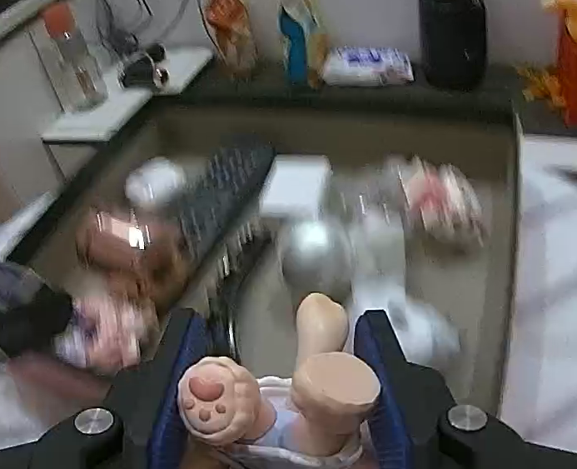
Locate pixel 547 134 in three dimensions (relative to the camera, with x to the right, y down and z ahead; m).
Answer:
(0.475, -0.175, 0.843)

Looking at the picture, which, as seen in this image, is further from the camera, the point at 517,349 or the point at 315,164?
the point at 315,164

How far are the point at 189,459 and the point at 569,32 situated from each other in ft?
3.035

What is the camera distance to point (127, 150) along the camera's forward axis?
37.6 centimetres

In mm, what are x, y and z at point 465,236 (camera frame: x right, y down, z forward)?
(101, 2, 282)

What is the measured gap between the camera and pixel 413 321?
8.12 inches

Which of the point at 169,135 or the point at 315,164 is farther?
the point at 169,135

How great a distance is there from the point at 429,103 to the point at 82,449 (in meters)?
0.303

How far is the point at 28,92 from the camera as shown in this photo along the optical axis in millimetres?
1041

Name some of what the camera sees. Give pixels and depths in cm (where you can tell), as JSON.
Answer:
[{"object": "tray", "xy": [509, 226]}, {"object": "doll figurine", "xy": [270, 467], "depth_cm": 9.7}]

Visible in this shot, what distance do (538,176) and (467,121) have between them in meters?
0.069

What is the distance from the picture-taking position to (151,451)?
76 millimetres

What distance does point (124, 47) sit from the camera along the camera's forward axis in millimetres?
1282

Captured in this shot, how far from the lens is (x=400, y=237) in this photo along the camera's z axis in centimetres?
24.6

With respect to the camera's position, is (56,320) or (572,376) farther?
(572,376)

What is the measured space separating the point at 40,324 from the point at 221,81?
1091 millimetres

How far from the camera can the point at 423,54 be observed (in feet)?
3.271

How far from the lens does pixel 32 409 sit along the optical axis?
0.860 feet
